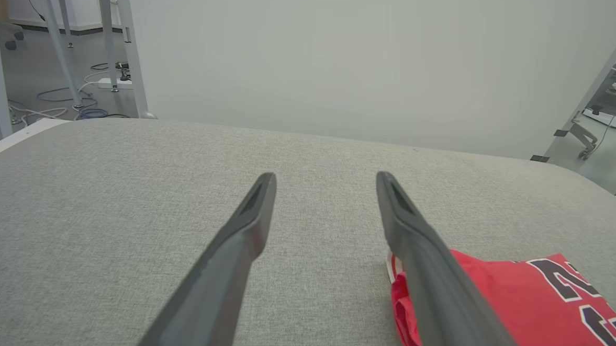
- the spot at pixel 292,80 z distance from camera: 24.8 inches
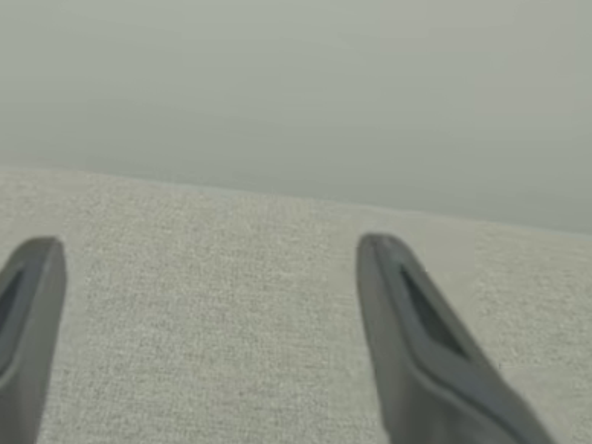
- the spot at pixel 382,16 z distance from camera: 26.8 inches
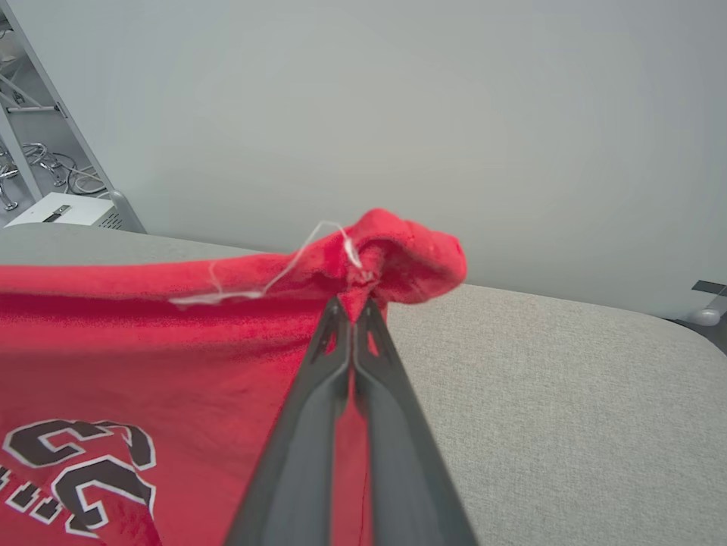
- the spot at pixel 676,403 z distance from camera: 14.0 inches
